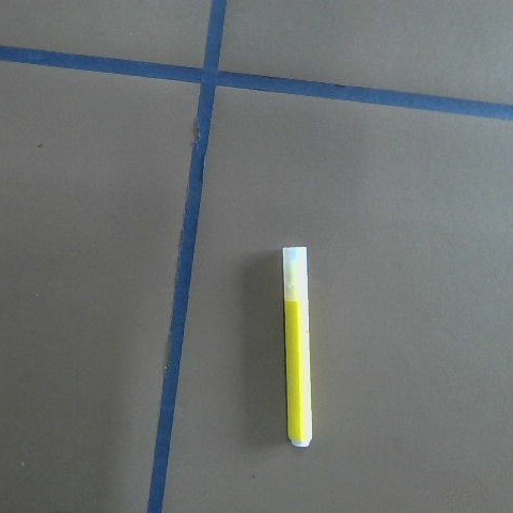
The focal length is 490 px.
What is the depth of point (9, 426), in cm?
34.4
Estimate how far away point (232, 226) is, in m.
0.34
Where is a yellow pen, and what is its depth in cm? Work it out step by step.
Pixel: (297, 358)
Edges: (294, 247), (300, 445)
Span in pixels = √((300 − 294)² + (445 − 247)²) = 198 px
Real span ≈ 13.4 cm
Depth = focal length × real span ÷ span in pixels = 490 × 13.4 ÷ 198 = 33.2 cm
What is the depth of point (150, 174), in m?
0.34
